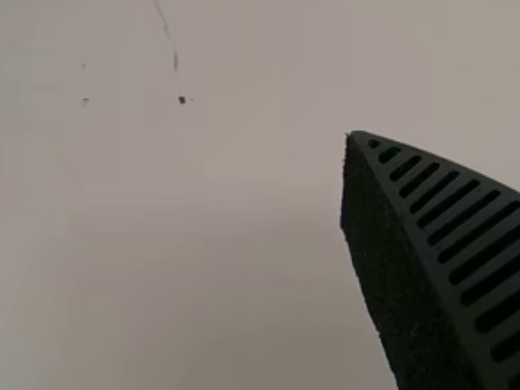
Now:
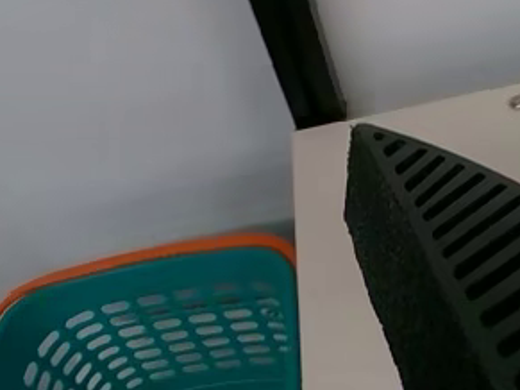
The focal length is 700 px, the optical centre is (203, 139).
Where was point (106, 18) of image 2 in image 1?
out of view
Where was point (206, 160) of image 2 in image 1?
out of view
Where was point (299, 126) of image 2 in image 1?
out of view
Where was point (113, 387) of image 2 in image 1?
out of view
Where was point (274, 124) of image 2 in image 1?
out of view
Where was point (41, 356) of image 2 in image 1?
out of view
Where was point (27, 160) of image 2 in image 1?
out of view
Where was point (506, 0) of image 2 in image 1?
out of view
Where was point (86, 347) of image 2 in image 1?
out of view
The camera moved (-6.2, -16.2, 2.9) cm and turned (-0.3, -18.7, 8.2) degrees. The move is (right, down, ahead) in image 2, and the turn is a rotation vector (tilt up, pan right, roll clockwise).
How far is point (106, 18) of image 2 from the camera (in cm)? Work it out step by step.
In image 1: out of view, so can't triangulate
Depth by eye ≈ 53.9 cm
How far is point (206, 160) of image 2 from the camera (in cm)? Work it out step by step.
In image 1: out of view, so can't triangulate
Depth by eye ≈ 64.8 cm
